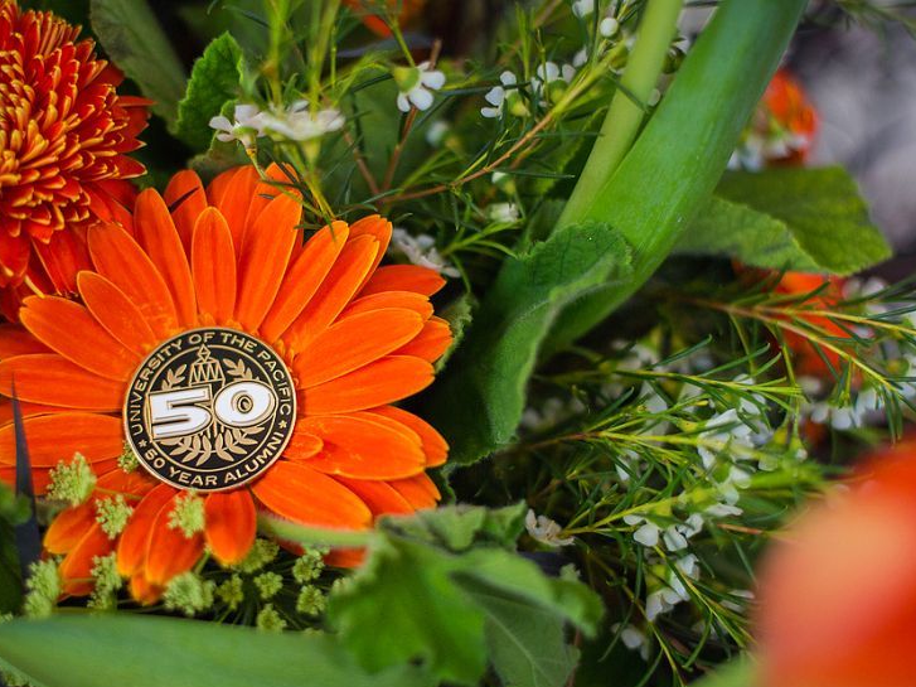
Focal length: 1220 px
[request] How far does the white flower cluster at (277,124) extend at its longest (centimetres)?
[reply] 2.3 centimeters
[request] how wide the orange flower petal at (266,259) is (centimetres)?
[reply] 0.8 centimeters
[request] Width of the gold commemorative pin at (211,410) please. In centimetres, please.
[reply] 3.1 centimeters
[request] Checking: how far is the orange flower petal at (266,259) from the white flower cluster at (277,124) (centimetres)?
[reply] 3.1 centimeters
